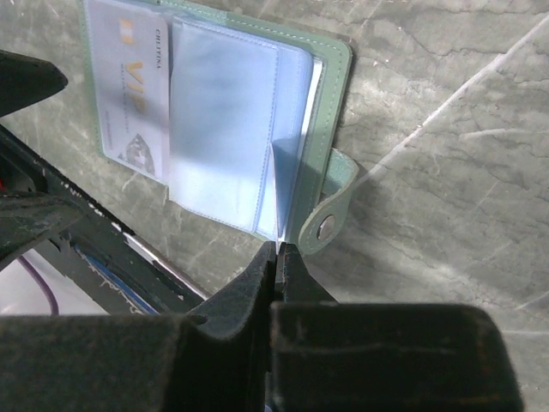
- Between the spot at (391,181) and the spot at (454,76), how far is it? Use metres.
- The distance is about 0.045 m.
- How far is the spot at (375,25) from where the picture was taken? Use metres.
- Its depth is about 0.129 m.
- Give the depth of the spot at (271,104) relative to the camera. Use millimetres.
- I'd say 156 mm.
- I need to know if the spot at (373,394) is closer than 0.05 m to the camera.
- Yes.
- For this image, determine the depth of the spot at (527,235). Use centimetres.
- The camera is 12.6 cm from the spot at (527,235).
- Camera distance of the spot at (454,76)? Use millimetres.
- Its depth is about 121 mm.
